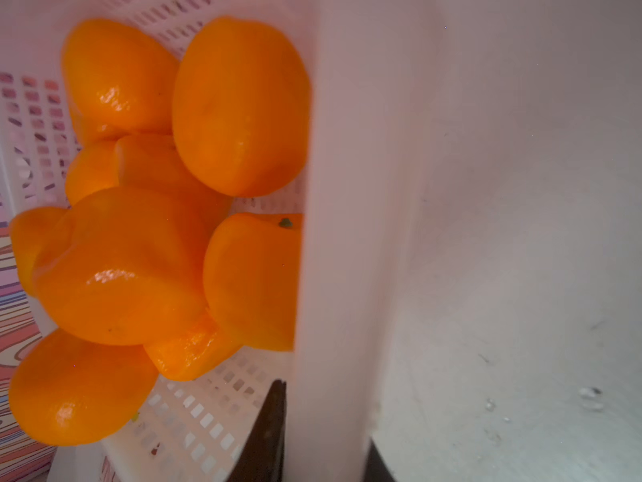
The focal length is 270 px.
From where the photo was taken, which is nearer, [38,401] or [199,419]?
[38,401]

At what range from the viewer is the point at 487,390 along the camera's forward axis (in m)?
0.145

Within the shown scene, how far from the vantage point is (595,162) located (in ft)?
0.403

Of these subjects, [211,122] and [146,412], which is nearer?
[211,122]

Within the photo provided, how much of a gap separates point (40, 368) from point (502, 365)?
0.236 metres

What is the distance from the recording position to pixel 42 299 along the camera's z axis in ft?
0.369

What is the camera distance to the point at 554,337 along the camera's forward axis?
0.131 meters

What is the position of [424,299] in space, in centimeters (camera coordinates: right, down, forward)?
(6.0, 3.2, 16.0)

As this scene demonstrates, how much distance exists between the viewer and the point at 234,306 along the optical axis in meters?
0.113

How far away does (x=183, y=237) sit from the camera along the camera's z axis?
0.128m

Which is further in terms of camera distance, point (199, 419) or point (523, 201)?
point (199, 419)

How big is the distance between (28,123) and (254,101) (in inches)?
7.82

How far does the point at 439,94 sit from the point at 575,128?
0.203 feet

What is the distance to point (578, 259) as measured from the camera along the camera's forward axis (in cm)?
12.6

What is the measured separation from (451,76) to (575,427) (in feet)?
0.554

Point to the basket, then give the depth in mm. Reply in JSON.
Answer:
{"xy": [185, 413], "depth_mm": 170}

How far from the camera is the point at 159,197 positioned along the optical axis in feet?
0.423

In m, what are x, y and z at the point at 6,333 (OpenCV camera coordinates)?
(-0.450, 0.123, 0.361)
